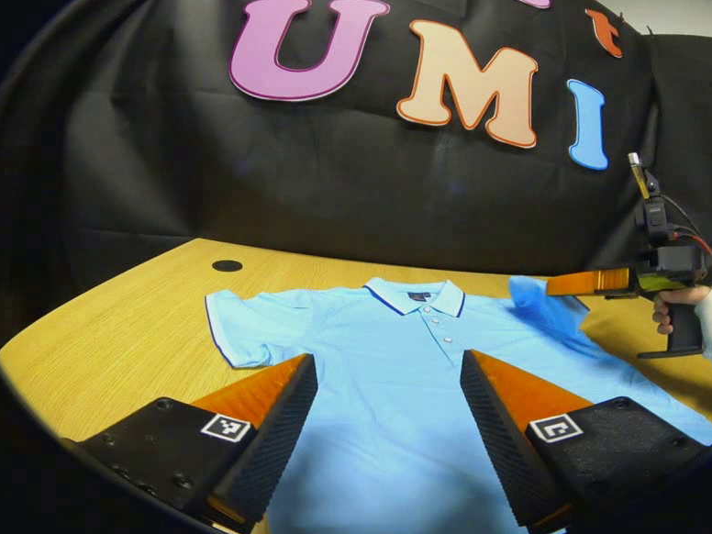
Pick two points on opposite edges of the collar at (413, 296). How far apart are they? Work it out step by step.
True size ~ 14.4 cm
Edges: (374, 295), (464, 299)
Size in the image = sqrt((464 - 374)**2 + (299 - 295)**2) = 90 px
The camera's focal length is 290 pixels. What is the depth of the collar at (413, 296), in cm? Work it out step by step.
Depth = focal length * true size / size in the image = 290 * 14.4 / 90 = 46.4 cm
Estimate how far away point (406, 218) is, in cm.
58.7
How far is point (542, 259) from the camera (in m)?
0.651
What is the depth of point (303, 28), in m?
0.432
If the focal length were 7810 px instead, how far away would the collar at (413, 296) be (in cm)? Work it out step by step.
Depth = focal length * true size / size in the image = 7810 * 14.4 / 90 = 1249.6 cm
